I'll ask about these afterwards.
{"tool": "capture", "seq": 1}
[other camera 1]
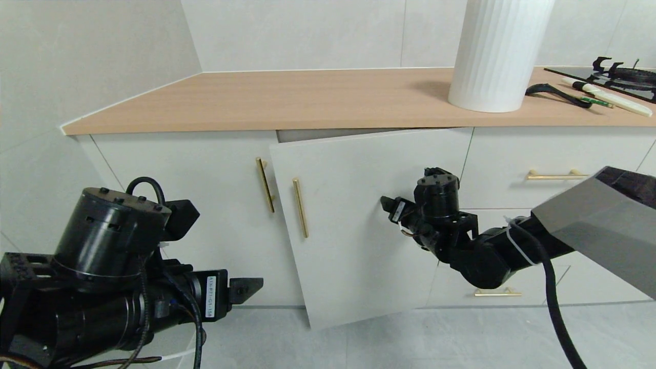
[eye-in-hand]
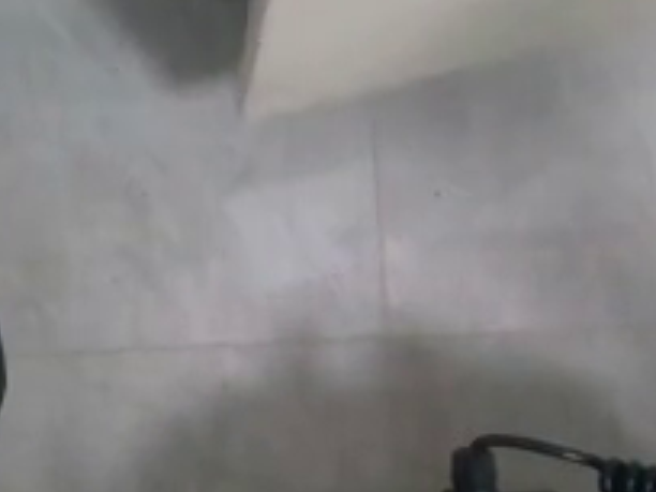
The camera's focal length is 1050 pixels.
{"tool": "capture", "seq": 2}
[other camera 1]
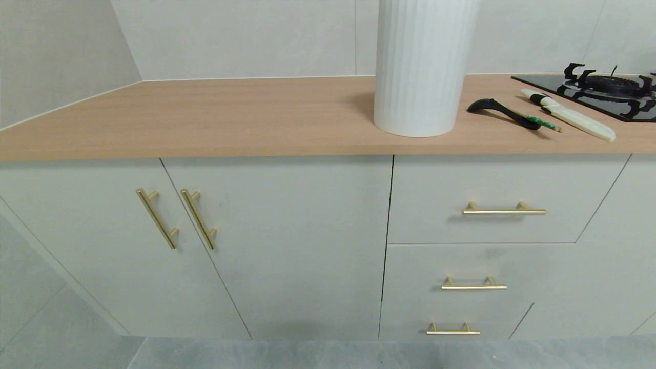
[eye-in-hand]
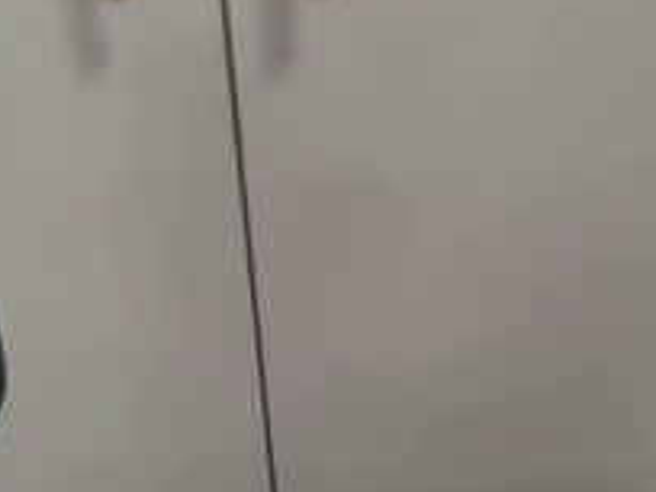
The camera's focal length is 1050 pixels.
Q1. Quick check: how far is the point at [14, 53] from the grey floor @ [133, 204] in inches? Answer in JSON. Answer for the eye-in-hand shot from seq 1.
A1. {"answer_in": 5.3}

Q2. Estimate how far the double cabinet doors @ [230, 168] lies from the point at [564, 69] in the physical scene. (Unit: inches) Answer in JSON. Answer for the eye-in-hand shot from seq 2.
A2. {"answer_in": 6.1}

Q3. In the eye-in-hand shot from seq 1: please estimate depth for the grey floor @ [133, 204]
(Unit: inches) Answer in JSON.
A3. {"answer_in": 30.2}

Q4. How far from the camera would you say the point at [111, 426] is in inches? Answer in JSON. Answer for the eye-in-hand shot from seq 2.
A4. {"answer_in": 23.2}

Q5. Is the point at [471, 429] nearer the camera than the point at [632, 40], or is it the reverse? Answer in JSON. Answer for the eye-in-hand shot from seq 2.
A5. {"answer": "point at [632, 40]"}

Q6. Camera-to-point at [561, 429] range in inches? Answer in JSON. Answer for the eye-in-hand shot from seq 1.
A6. {"answer_in": 31.3}

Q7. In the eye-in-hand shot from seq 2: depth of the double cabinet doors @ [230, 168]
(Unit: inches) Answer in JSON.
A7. {"answer_in": 19.2}

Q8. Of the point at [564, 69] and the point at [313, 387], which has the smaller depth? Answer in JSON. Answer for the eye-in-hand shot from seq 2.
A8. {"answer": "point at [564, 69]"}

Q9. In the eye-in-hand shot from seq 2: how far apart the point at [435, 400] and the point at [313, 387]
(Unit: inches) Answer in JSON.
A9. {"answer_in": 2.8}

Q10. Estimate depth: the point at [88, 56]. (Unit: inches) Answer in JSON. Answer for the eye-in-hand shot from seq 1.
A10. {"answer_in": 30.4}

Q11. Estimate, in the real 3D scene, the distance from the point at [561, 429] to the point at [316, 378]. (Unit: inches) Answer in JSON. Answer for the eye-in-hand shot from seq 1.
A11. {"answer_in": 7.6}

